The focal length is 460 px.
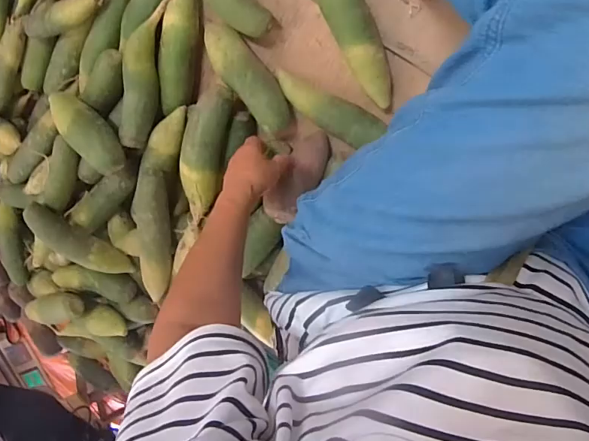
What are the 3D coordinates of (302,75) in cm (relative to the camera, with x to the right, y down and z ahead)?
(0.8, -21.1, 65.3)

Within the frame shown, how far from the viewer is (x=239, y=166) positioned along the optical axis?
1.860 ft

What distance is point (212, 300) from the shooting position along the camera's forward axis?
397 mm

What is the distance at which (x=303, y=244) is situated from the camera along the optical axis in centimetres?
38.7

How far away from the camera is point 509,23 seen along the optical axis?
0.20m

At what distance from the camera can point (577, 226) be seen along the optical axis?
0.39m

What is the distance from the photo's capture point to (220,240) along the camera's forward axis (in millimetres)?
440

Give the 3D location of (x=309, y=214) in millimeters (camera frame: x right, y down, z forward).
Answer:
(12, -5, 383)

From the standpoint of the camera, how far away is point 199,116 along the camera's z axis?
63.6 centimetres

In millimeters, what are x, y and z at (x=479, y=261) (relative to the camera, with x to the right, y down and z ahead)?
(120, 27, 285)

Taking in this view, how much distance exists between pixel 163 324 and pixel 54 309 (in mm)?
516

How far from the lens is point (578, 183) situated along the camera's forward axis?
0.19m

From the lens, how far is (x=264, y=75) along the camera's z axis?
0.64 m
